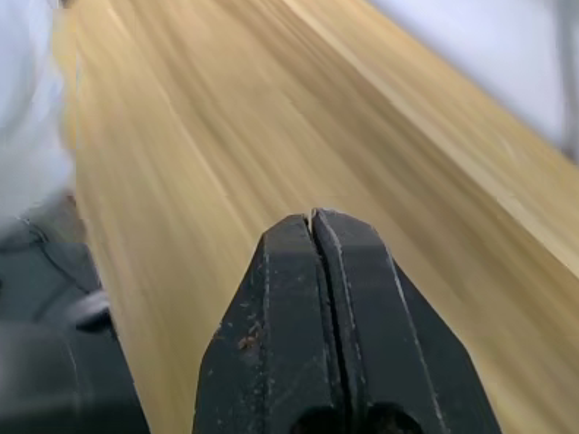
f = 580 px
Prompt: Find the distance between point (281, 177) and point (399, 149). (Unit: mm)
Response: My estimate is 76 mm.

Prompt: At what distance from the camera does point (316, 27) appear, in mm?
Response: The depth is 449 mm.

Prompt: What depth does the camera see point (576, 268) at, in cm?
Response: The camera is 30.3 cm from point (576, 268).

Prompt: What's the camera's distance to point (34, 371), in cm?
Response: About 41.1 cm.

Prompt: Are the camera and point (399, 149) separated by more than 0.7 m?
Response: no

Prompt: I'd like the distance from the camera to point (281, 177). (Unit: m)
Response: About 0.357 m from the camera.

